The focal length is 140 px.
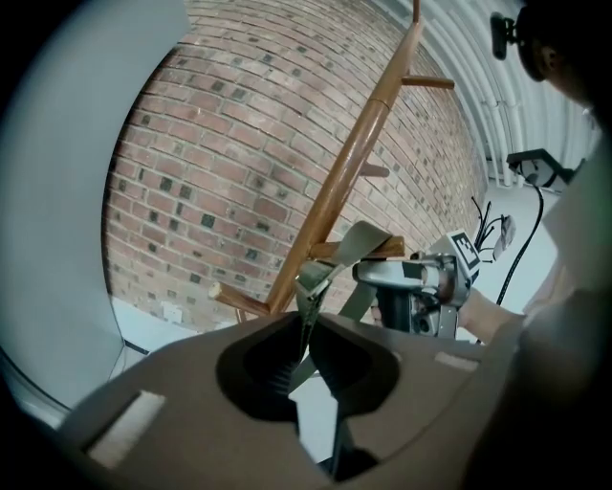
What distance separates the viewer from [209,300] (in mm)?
510

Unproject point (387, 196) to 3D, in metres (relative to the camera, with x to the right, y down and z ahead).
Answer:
(0.367, -0.210, 0.568)

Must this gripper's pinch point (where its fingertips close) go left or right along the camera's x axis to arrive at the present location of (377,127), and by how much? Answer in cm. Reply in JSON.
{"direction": "right", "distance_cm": 7.8}

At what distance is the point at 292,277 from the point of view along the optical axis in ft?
0.546

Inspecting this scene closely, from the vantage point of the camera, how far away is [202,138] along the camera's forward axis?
0.321 meters

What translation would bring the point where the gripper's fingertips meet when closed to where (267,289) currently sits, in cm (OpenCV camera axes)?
(-16.0, 13.1, 45.5)

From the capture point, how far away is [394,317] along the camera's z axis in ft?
0.545

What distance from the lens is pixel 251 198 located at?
43.1cm

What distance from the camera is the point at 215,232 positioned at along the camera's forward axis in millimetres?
433

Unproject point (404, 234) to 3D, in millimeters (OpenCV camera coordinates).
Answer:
(540, -51, 684)

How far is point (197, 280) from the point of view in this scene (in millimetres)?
469

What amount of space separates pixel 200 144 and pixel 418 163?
3.007 ft

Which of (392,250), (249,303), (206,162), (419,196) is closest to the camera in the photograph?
(392,250)

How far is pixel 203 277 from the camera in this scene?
0.471m

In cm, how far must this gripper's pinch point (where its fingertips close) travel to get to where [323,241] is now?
7.8

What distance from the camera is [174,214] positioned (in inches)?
14.65

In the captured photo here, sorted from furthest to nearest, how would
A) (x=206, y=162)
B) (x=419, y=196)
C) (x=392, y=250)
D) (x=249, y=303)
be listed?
(x=419, y=196)
(x=206, y=162)
(x=249, y=303)
(x=392, y=250)

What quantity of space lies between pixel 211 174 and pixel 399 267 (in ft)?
1.672

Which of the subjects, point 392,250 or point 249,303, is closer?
point 392,250

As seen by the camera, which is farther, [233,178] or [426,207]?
[426,207]

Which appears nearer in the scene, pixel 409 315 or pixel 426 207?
pixel 409 315

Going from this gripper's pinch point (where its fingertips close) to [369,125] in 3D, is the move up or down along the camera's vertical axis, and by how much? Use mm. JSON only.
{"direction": "up", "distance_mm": 189}

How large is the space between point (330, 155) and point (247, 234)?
0.394 m

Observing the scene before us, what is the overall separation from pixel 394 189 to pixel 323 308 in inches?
26.29

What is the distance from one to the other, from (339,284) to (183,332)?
0.823 meters

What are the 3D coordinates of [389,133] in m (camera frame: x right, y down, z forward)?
(0.358, -0.466, 0.465)
